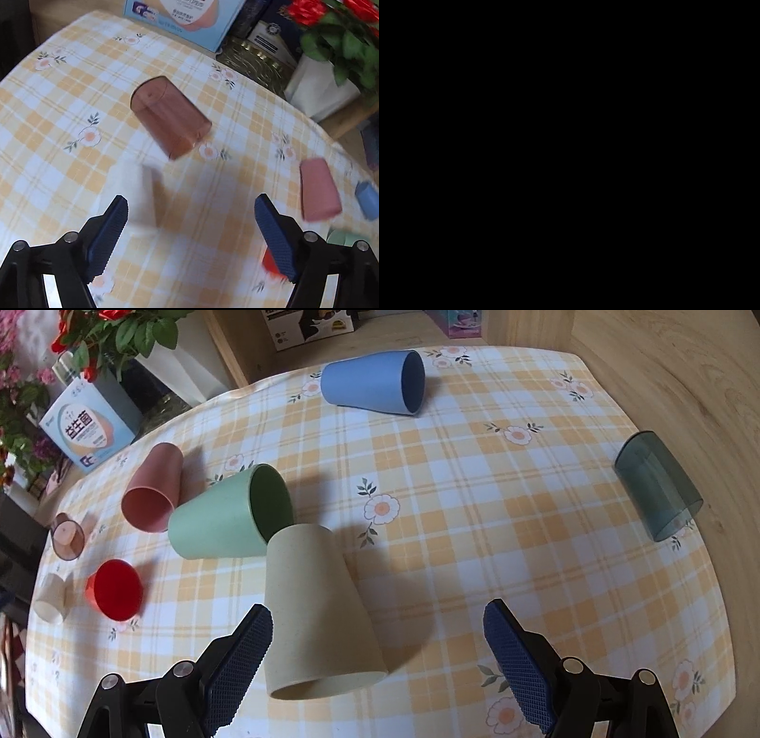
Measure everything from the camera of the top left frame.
Query: How distant is point (x=105, y=241) from the white pot @ (x=318, y=90)? Reply in plain English.
Result: Close to 45.2 cm.
Query: How far is the white pot @ (x=318, y=90) from me, looking through this camera? Reply in plain English.
Result: Its depth is about 35.0 cm.
Query: Give me the range from the camera to point (x=105, y=241). Reply in plain English.
Result: Maybe 7.8 cm.
